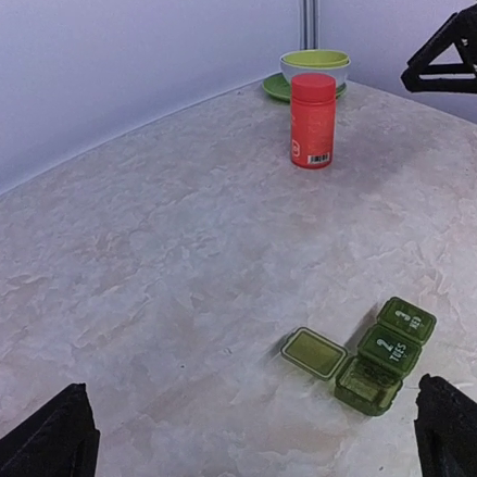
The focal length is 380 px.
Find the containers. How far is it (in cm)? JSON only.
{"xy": [368, 353], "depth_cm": 23.7}
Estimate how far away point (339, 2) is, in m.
0.717
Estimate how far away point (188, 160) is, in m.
0.499
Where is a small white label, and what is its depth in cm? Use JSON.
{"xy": [313, 159], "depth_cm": 45.2}
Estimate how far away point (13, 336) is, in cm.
28.5
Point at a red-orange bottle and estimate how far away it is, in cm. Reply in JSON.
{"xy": [313, 118], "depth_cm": 42.1}
